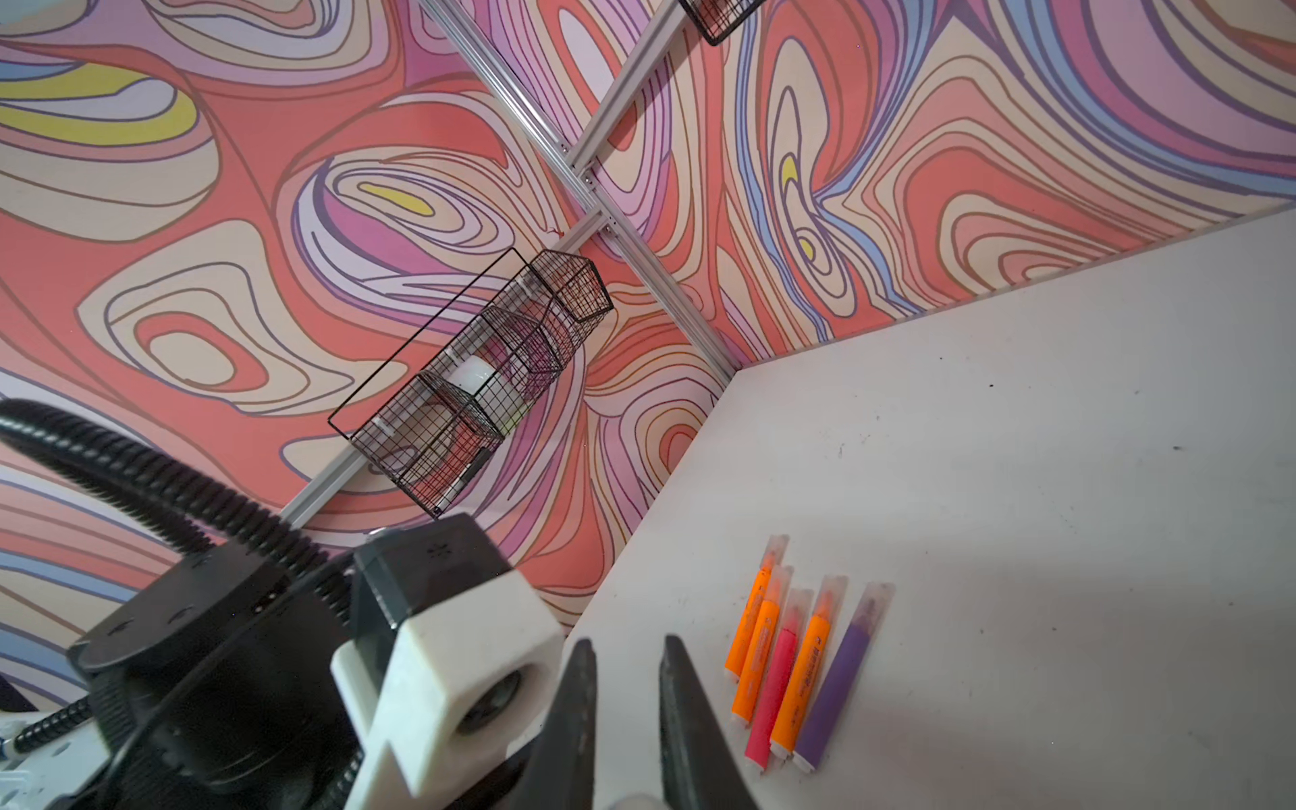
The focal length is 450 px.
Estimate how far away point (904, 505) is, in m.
0.396
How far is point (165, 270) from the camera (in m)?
0.540
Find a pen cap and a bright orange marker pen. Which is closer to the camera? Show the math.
Pen cap: pixel (879, 592), depth ≈ 35.7 cm
Bright orange marker pen: pixel (776, 547), depth ≈ 46.3 cm
Depths: 35.7 < 46.3
Closer to the camera: pen cap
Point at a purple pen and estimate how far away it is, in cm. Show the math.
Position in the image: (825, 713)
Edge pixels: (801, 768), (880, 583)
Apparent size = √((880 − 801)² + (768 − 583)²) = 201 px
True size ≈ 13.8 cm
Depth = focal length × true size ÷ apparent size = 450 × 13.8 ÷ 201 = 30.9 cm
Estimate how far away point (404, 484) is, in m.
0.612
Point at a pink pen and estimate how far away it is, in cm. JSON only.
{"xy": [798, 600], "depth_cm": 40.0}
